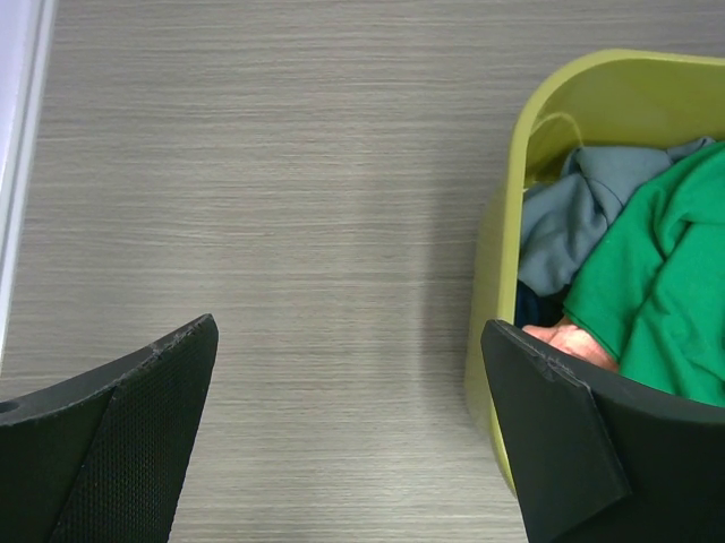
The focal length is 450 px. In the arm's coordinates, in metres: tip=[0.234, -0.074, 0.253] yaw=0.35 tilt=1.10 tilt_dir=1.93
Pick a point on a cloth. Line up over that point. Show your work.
Cloth: at (570, 212)
Going straight down, the gripper lands at: (360, 356)
Gap right in the picture ≈ 0.152 m
Gap up in the picture ≈ 0.099 m
Picture right, in the arm's axes = (cos(yaw), sin(yaw)) = (cos(0.35), sin(0.35)) = (0.939, 0.343)
Picture up, in the arm's axes = (-sin(yaw), cos(yaw)) = (-0.343, 0.939)
Move = gap right × picture right + gap up × picture up = 0.152 × (0.939, 0.343) + 0.099 × (-0.343, 0.939) = (0.109, 0.145) m
Target = tip + move = (0.234, -0.074) + (0.109, 0.145) = (0.343, 0.071) m
Distance to move = √(0.109² + 0.145²) = 0.181 m
Lined up before moving (within 0.02 m)? 0.181 ≥ 0.02, so no
